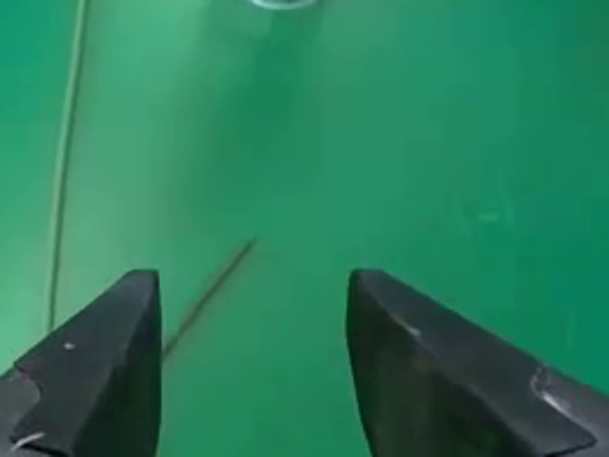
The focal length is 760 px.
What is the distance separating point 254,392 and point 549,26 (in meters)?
0.238

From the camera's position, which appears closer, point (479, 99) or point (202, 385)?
point (202, 385)

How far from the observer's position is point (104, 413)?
0.217ft

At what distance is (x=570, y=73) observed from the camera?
1.312 feet

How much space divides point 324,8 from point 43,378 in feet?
1.094

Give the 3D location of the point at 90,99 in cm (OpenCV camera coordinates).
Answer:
(-10.0, -6.0, 34.0)

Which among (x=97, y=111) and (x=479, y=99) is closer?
(x=97, y=111)

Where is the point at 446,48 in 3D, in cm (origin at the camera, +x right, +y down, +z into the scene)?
(6.9, -9.0, 38.8)

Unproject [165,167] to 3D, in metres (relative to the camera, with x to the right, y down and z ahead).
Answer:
(-0.064, -0.028, 0.342)

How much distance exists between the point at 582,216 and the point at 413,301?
31.1 centimetres

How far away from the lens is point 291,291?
0.344 m

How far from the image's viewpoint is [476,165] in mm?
377

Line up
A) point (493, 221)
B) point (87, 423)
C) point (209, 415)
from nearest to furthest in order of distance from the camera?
point (87, 423), point (209, 415), point (493, 221)

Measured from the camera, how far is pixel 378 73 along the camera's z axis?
1.235ft

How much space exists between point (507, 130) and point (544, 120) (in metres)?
0.021

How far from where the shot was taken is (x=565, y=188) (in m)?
0.386

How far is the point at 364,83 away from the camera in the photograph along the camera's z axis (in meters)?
0.374

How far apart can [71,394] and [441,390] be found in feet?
0.118

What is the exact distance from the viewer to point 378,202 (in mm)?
362

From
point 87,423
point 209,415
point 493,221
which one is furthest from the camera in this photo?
point 493,221

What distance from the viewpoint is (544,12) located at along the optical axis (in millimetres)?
405

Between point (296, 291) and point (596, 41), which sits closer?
point (296, 291)

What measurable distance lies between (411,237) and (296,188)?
57mm
